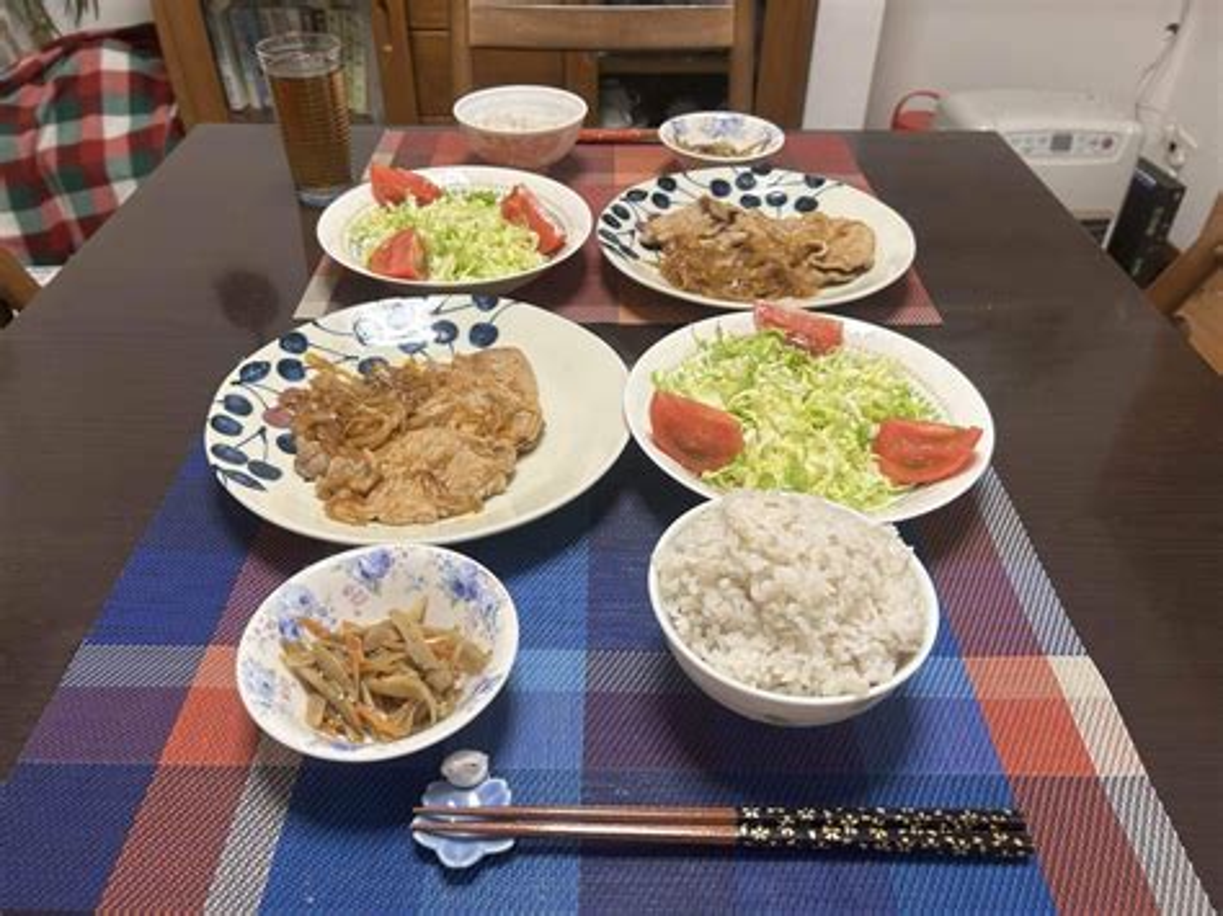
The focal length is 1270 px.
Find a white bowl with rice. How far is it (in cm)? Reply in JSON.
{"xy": [790, 607], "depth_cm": 47.7}
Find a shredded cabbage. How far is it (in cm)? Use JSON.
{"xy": [801, 414], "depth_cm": 63.6}
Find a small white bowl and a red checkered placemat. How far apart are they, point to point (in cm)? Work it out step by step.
Small white bowl: at (365, 605), depth: about 52.2 cm
Red checkered placemat: at (589, 269), depth: about 80.0 cm
Offset across the image: about 19.9 cm
Depth offset = 80.0 - 52.2 = 27.8 cm
Total distance = sqrt(offset across the image^2 + depth offset^2) = sqrt(19.9^2 + 27.8^2) = 34.2 cm
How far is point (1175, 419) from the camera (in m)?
0.65
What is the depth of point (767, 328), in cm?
68.6
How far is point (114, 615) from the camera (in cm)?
54.2
